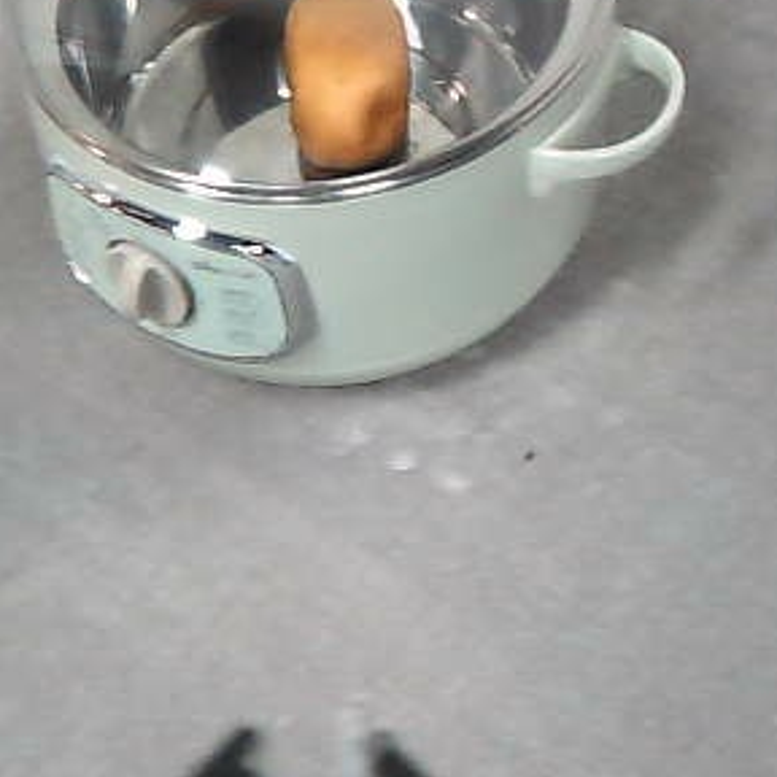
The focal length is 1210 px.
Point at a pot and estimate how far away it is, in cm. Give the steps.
Position in the image: (408, 279)
Edges: (36, 130), (673, 130)
Span in the image = 673 - 36 = 637 px
Real span ≈ 23.7 cm
Distance = focal length × real span / span in the image = 1210 × 23.7 / 637 = 45.0 cm
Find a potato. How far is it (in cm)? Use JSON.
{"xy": [349, 66], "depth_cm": 49.1}
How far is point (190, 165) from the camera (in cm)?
57.3
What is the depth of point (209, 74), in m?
0.57
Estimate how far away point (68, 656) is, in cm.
49.4
